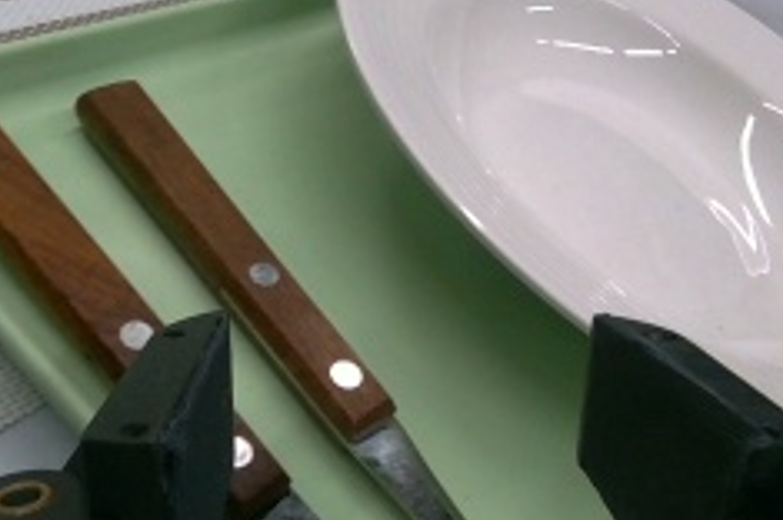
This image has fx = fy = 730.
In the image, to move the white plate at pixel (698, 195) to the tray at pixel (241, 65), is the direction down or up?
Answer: up
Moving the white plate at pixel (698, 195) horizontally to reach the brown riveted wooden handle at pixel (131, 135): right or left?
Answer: left
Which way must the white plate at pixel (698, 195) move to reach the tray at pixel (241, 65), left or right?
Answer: left
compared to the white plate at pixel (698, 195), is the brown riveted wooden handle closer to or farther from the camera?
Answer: closer
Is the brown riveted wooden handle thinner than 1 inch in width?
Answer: yes
